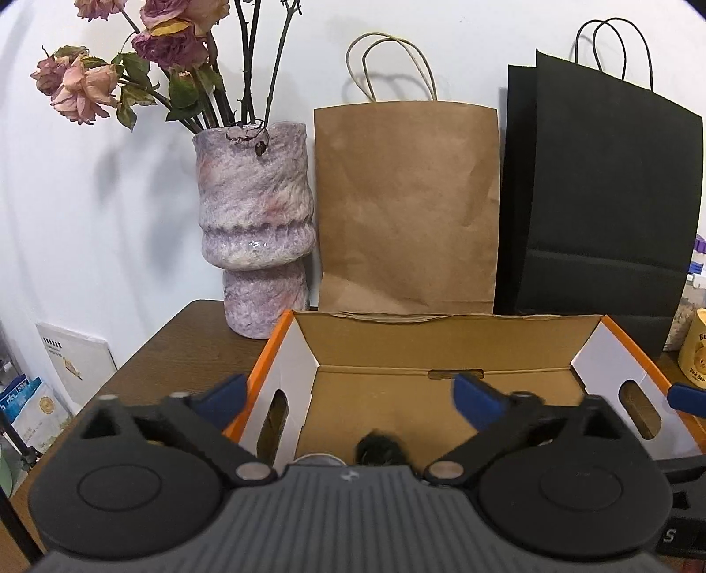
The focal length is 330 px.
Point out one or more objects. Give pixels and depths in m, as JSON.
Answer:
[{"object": "purple vase", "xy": [254, 221], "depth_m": 0.304}, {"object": "open cardboard box", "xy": [441, 318], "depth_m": 0.292}, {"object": "brown paper bag", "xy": [406, 207], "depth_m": 0.334}]

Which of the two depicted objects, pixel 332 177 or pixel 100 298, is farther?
pixel 100 298

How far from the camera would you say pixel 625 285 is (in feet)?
0.90

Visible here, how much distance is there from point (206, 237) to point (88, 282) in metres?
0.48

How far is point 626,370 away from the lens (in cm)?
22.1

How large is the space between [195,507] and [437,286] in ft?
1.09

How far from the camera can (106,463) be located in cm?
4.9

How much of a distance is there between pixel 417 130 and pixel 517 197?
12.5 cm

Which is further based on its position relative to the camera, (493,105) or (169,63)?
(493,105)

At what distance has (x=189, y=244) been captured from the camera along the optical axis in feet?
1.55

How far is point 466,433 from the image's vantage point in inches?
9.78

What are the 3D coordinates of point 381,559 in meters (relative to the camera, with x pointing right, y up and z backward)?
(0.005, -0.040, -0.037)

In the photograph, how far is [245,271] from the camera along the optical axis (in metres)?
0.34

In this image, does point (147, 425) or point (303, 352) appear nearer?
point (147, 425)

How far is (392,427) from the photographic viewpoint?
26.0 centimetres

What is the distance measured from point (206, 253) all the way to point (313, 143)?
0.592 feet

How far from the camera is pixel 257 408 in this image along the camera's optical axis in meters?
0.20

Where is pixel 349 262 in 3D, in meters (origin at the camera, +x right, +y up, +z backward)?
(-0.002, 0.037, -0.381)
